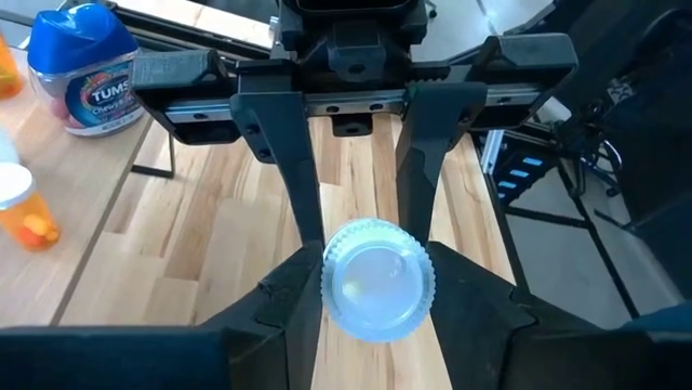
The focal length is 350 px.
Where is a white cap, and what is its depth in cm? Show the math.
Position in the image: (378, 274)
Opposite edges: (377, 219), (377, 341)
Apparent size = 341 - 219 = 122 px
Physical size: about 3.2 cm
Depth = focal length * physical size / apparent size = 350 * 3.2 / 122 = 9.2 cm
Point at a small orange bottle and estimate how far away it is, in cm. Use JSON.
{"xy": [27, 221], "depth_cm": 20.8}
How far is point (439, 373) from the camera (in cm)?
42.0
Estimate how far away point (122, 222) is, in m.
0.404
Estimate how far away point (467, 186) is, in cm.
63.6
